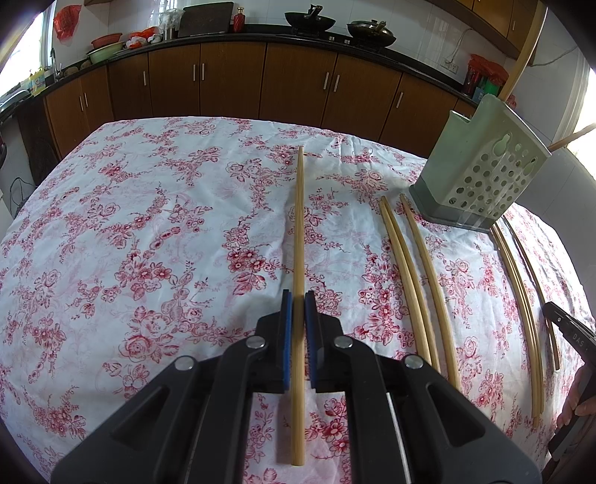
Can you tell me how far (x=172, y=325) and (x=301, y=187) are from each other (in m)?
0.15

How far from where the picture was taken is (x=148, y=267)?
126mm

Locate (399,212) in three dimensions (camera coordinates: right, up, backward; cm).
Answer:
(9.9, 3.0, -20.6)

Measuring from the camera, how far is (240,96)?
1109mm

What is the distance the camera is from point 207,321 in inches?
4.54

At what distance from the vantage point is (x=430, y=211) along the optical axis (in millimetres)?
203

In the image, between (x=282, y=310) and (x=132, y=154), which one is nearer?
(x=282, y=310)

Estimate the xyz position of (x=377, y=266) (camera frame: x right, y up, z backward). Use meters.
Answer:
(0.058, -0.017, -0.158)

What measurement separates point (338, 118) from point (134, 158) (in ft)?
4.17

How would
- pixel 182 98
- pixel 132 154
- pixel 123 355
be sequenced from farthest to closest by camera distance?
pixel 182 98 > pixel 132 154 > pixel 123 355

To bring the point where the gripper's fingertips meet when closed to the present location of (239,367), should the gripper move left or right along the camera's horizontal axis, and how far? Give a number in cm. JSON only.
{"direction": "left", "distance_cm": 1.8}

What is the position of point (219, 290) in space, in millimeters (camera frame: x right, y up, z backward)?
(-45, -28, -128)

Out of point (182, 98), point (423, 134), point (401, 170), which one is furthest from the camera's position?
point (423, 134)

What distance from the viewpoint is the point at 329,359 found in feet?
0.24

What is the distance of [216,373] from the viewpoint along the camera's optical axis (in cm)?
6.1

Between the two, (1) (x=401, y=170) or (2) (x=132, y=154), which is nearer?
(2) (x=132, y=154)

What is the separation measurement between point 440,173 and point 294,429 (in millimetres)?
235

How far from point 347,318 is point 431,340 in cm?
6.4

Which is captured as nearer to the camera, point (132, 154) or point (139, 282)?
point (139, 282)

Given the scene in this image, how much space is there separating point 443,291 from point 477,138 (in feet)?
0.43

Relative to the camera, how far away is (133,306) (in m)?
0.11

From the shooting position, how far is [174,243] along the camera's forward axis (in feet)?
0.47

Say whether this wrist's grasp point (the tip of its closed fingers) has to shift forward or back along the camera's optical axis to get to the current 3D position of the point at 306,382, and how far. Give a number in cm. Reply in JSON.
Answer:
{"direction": "back", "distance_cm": 2.7}

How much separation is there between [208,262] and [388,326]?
121 mm

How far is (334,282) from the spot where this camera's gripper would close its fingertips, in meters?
0.03

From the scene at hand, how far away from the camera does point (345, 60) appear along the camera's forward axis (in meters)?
0.92

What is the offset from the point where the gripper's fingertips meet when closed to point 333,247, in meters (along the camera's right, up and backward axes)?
(0.026, 0.031, -0.032)
